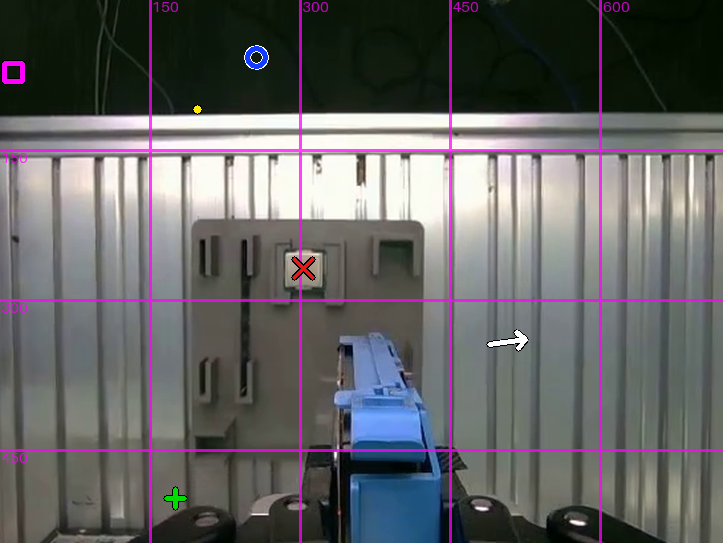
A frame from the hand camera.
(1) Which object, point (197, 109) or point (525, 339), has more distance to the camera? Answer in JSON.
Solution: {"value": "point (197, 109)"}
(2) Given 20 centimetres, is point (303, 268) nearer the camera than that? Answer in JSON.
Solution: {"value": false}
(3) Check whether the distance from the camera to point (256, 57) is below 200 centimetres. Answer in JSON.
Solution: {"value": true}
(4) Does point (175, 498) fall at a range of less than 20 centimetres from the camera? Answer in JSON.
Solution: {"value": false}
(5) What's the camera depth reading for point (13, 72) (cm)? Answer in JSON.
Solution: {"value_cm": 129.1}
